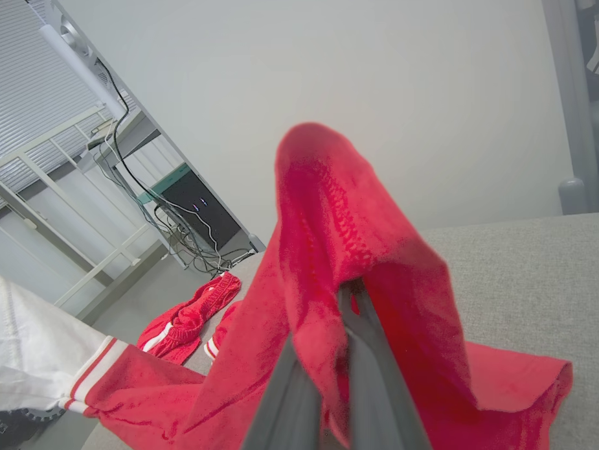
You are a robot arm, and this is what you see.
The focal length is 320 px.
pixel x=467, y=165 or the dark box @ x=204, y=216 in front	Pixel x=467, y=165.
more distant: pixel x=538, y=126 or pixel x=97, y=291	Pixel x=97, y=291.
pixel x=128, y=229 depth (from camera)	2.31m.
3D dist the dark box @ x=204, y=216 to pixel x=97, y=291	1.00m.
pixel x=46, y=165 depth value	2.01m.
